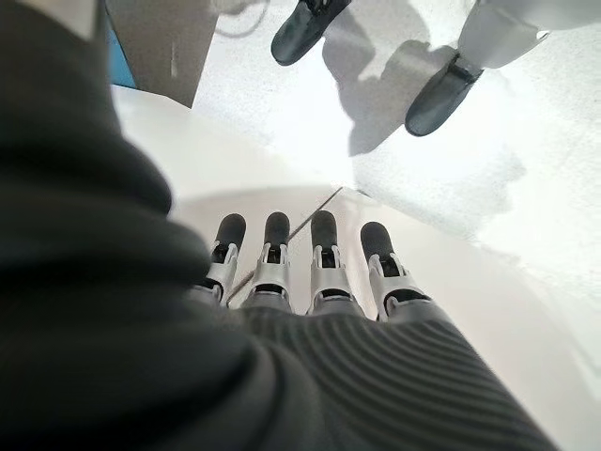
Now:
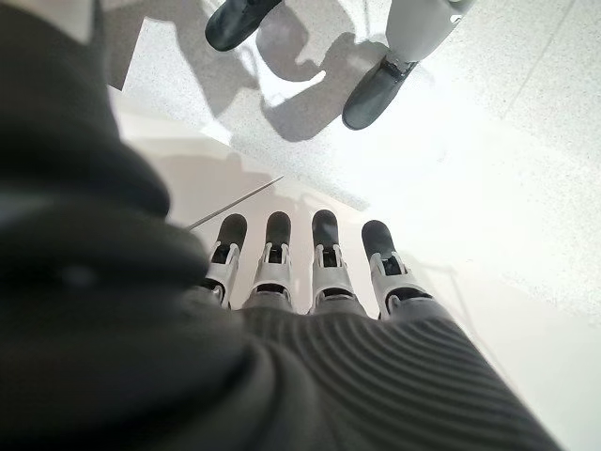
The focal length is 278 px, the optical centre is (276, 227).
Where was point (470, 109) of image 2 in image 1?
[554, 111]
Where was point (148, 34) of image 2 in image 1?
[215, 54]
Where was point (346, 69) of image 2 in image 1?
[409, 75]
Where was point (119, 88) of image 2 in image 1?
[189, 106]
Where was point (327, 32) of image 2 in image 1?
[389, 38]
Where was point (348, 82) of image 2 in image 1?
[412, 87]
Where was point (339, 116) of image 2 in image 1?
[401, 123]
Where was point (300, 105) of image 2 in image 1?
[360, 113]
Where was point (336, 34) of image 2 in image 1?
[399, 39]
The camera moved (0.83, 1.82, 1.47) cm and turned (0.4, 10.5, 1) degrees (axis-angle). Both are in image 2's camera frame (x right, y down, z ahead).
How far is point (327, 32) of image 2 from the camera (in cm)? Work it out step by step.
Same point in image 1: (389, 38)
Lens distortion: small
Corrected for the turn = (389, 38) rotated by (-0.4, -10.5, -1) degrees = (330, 49)
Disparity in y = 49 - 32 = 17 px
Pixels from centre = 49 - 227 = -178 px
Depth = (focal length * move down - pixels from centre * move ahead) / disparity = (278 * 1.82 - (-178) * 1.47) / 17 = (505.96 - (-261.66)) / 17 = 767.62 / 17 = 45.2 cm
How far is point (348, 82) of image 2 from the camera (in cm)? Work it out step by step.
Same point in image 1: (412, 87)
Lens distortion: small
Corrected for the turn = (412, 87) rotated by (-0.4, -10.5, -1) degrees = (351, 97)
Disparity in y = 97 - 82 = 15 px
Pixels from centre = 97 - 227 = -130 px
Depth = (focal length * move down - pixels from centre * move ahead) / disparity = (278 * 1.82 - (-130) * 1.47) / 15 = (505.96 - (-191.1)) / 15 = 697.06 / 15 = 46.5 cm
